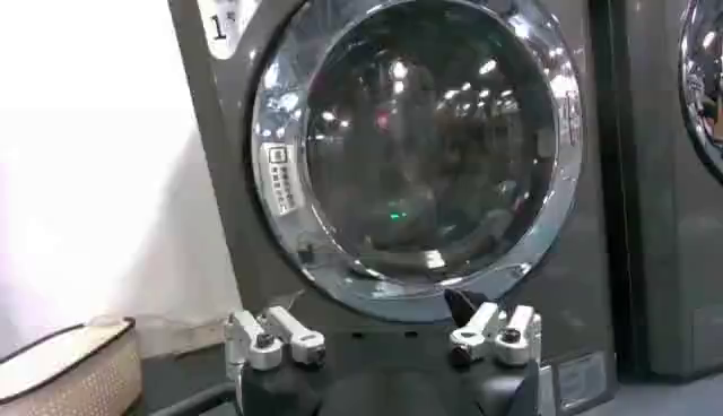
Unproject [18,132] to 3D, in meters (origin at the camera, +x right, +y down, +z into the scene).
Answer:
(-1.059, -0.246, 1.142)

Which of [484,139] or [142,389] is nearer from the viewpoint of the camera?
[484,139]

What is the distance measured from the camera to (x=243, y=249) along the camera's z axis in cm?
56.3

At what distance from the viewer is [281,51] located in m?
0.506

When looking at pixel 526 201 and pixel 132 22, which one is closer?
pixel 526 201

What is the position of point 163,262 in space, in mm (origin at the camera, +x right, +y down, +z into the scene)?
(-693, 174, 1291)

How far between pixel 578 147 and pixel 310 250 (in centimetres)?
49.8

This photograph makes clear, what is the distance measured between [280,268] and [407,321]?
0.693 ft

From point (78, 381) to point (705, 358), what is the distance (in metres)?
1.353

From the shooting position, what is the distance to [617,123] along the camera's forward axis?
0.704m

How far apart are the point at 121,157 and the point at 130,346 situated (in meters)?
0.602

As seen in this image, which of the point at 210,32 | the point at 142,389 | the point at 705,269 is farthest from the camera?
the point at 142,389

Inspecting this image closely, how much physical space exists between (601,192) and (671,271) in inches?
8.12

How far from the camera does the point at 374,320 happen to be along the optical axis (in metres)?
0.573

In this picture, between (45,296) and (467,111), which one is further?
(45,296)

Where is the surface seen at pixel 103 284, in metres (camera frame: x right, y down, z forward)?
(-0.882, 0.243, 1.258)

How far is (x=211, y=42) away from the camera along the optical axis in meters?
0.514

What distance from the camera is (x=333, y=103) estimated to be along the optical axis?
1.836ft

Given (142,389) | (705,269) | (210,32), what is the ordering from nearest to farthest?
(210,32) < (705,269) < (142,389)

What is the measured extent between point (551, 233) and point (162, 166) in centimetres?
118.2

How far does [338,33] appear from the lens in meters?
0.514

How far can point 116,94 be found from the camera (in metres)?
1.185

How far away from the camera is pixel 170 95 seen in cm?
121.6
